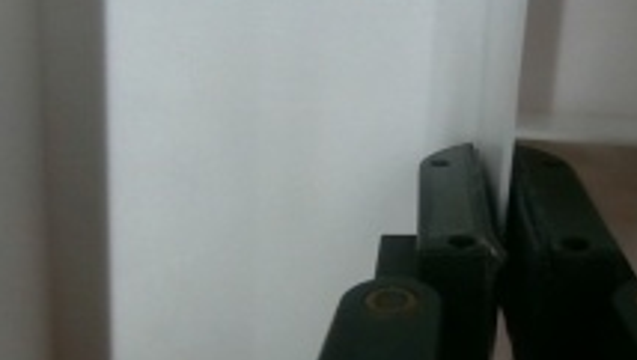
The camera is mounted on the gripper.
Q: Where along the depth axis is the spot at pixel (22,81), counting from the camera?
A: I'd say 19.6 centimetres.
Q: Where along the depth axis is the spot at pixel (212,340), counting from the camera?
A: I'd say 21.0 centimetres.
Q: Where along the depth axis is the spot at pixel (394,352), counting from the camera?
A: I'd say 6.7 centimetres.
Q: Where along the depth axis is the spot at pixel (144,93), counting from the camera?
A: I'd say 20.2 centimetres.
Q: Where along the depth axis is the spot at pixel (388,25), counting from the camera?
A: I'd say 18.7 centimetres.
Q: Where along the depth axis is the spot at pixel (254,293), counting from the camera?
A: I'd say 20.6 centimetres.
